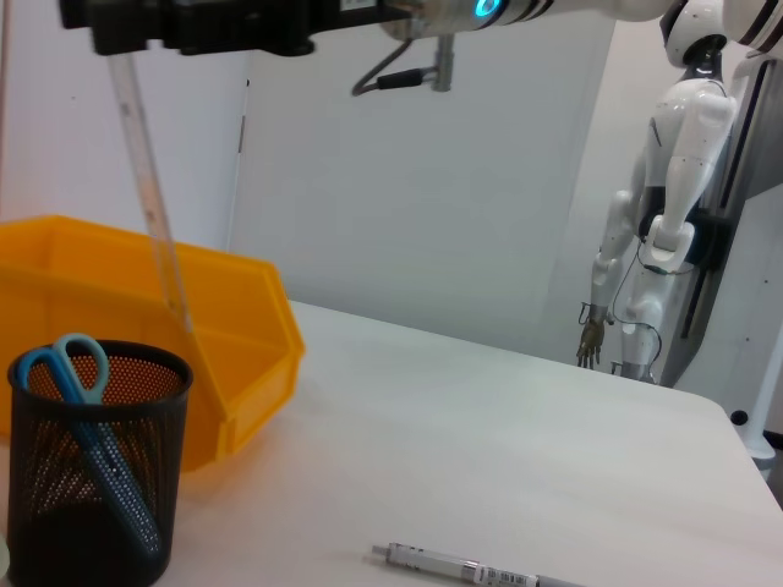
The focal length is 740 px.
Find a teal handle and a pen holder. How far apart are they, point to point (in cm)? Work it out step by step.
Teal handle: at (91, 345), depth ≈ 38.7 cm
Pen holder: at (71, 510), depth ≈ 34.1 cm
Gap in the image plane ≈ 7.2 cm
Depth gap = 38.7 - 34.1 = 4.6 cm
Total distance = √(gap in the image plane² + depth gap²) = √(7.2² + 4.6²) = 8.5 cm
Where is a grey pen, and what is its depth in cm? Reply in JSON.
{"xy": [417, 559], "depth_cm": 42.1}
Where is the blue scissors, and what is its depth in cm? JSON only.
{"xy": [115, 479], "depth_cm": 34.2}
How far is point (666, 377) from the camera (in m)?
2.114
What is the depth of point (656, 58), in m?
2.562
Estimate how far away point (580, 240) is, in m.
2.752
